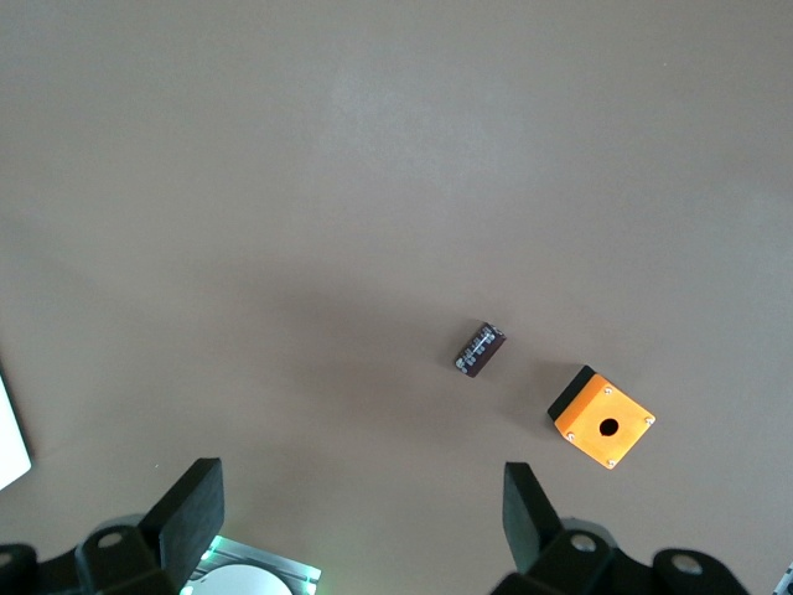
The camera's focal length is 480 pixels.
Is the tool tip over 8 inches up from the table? Yep.
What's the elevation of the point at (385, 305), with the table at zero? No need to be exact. 0 inches.
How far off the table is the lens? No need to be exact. 22 inches.
